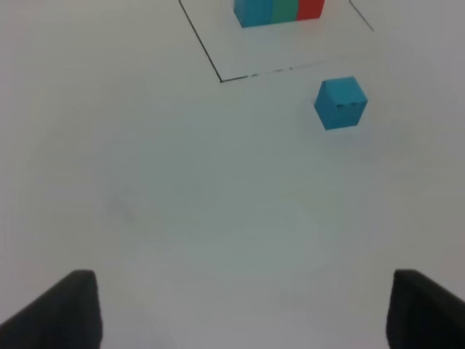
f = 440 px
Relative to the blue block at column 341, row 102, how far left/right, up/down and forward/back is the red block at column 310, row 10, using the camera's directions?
Left by 10 millimetres; up by 148 millimetres; forward by 137 millimetres
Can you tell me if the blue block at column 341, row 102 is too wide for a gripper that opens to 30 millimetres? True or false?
True
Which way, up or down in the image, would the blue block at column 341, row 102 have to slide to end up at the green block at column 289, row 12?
Up
